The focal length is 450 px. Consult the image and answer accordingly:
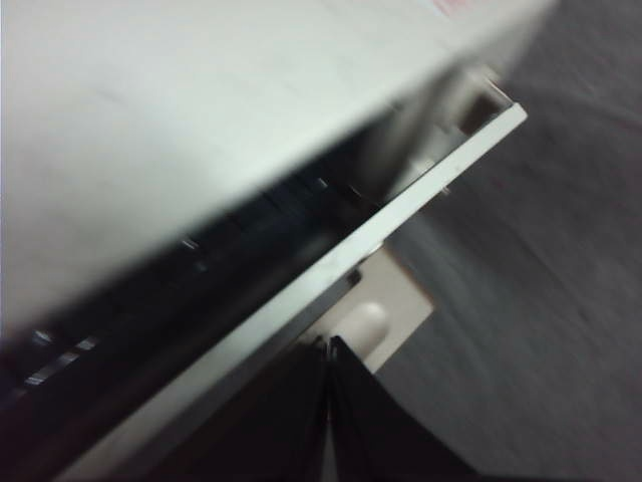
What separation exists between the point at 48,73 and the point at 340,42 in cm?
9.1

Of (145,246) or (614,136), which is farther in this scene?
(614,136)

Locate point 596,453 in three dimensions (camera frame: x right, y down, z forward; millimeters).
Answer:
(180, 143, 307)

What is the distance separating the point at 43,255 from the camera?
10.8 centimetres

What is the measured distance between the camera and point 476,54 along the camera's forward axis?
0.188m

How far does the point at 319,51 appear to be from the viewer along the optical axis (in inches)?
6.05

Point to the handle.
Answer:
[366, 321]

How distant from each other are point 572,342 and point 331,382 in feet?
0.974

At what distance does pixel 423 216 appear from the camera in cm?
37.7

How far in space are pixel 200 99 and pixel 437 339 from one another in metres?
0.251

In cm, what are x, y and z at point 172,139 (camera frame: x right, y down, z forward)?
(-4.4, -2.9, 12.8)

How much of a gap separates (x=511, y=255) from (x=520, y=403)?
0.116 metres

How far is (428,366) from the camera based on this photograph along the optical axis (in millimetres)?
318

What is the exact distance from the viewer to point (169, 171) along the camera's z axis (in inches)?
4.88

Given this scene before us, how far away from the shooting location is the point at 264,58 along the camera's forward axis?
5.83 inches

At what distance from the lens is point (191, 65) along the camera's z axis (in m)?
0.141

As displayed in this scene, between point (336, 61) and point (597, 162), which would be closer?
point (336, 61)

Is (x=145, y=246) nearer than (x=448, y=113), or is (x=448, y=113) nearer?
(x=145, y=246)
